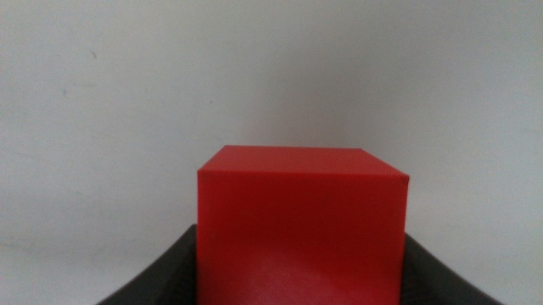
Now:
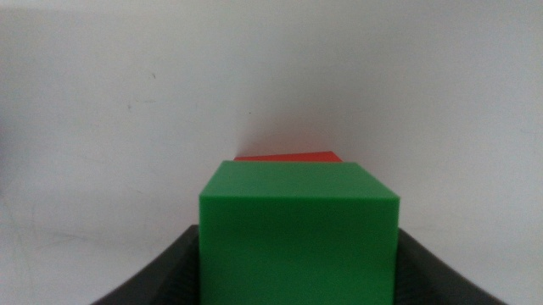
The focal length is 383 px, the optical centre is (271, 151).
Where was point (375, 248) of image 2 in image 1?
moved
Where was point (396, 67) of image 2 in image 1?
[385, 54]
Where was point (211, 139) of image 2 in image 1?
[165, 133]
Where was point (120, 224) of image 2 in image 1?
[56, 230]
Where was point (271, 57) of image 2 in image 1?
[237, 36]
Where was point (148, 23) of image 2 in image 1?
out of view
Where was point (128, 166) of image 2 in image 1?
[64, 162]
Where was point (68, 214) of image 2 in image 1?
out of view
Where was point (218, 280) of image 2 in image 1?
moved
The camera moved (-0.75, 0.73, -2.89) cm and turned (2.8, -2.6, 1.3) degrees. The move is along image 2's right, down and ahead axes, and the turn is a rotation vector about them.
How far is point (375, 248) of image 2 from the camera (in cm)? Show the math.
Match in image 1: it moved, so can't triangulate
Depth by eye ≈ 10.9 cm
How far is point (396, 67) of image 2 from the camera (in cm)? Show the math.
Match in image 1: (385, 54)
Lens distortion: small
Without the rotation = (385, 54) rotated by (-2.8, 2.6, -1.3) degrees = (401, 70)
Shift in x = 401 - 396 = 5 px, too small to triangulate
Depth by eye ≈ 19.3 cm
